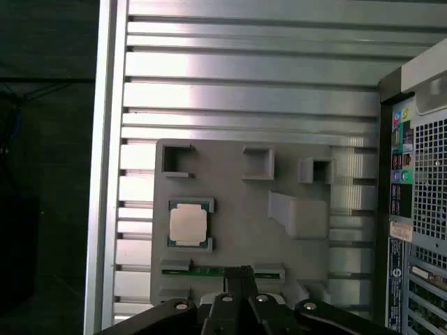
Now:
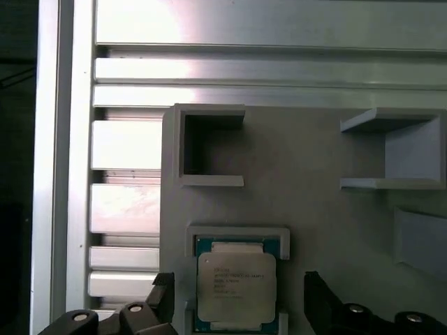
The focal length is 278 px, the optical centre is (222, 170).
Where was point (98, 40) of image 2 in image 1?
[124, 104]
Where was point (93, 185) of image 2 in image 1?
[120, 176]
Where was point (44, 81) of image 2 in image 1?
[97, 124]
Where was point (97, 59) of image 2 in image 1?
[123, 114]
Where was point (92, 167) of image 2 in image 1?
[120, 168]
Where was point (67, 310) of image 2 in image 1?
[106, 240]
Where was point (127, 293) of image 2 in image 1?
[137, 231]
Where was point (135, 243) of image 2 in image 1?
[141, 206]
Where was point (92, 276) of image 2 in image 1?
[119, 222]
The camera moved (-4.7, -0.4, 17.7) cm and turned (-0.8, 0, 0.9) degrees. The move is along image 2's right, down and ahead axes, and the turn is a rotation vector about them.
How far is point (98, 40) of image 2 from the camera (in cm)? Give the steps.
Same point in image 1: (124, 104)
Lens distortion: small
Corrected for the turn = (124, 104) rotated by (0.8, 0, -0.9) degrees = (123, 101)
Disparity in y = 101 - 40 = 61 px
Pixels from centre = 101 - 170 = -69 px
Depth = (focal length × move down - pixels from centre × move ahead) / disparity = (278 × (-0.4) - (-69) × 17.7) / 61 = (-111.2 - (-1221.3)) / 61 = 1110.1 / 61 = 18.2 cm
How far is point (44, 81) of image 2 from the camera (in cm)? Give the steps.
Same point in image 1: (97, 124)
Lens distortion: small
Corrected for the turn = (97, 124) rotated by (0.8, 0, -0.9) degrees = (96, 122)
Disparity in x = 96 - 44 = 52 px
Pixels from centre = 96 - 222 = -126 px
Depth = (focal length × move right - pixels from centre × move ahead) / disparity = (278 × (-4.7) - (-126) × 17.7) / 52 = (-1306.6 - (-2230.2)) / 52 = 923.6 / 52 = 17.8 cm
